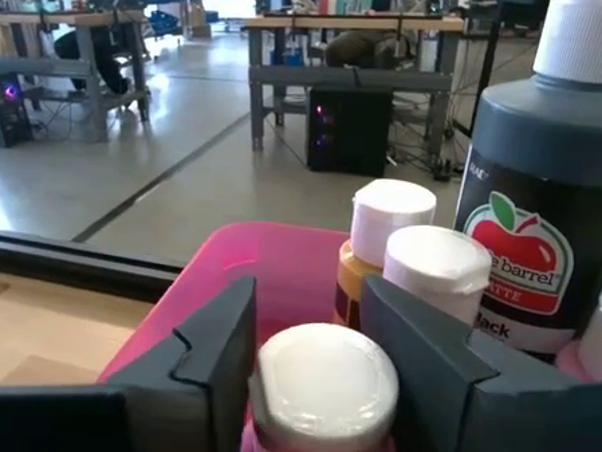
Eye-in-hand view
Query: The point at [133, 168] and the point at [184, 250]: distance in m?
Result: 1.07
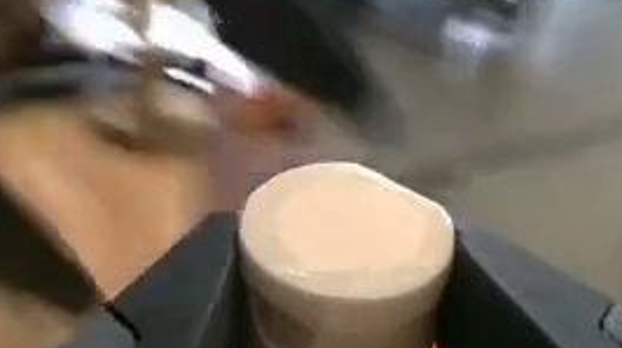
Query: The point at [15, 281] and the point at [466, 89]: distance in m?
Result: 3.27
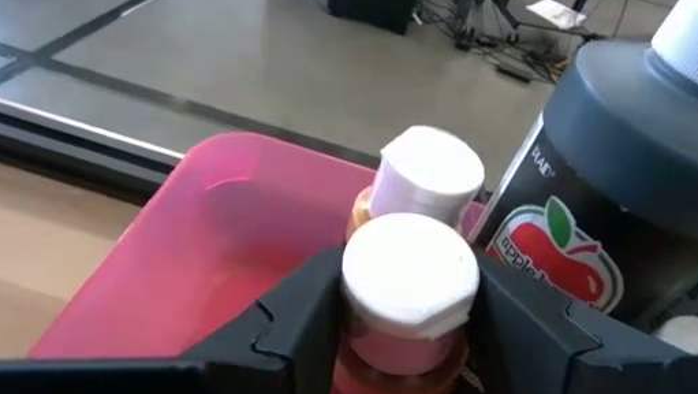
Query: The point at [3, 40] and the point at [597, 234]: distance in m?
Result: 2.22
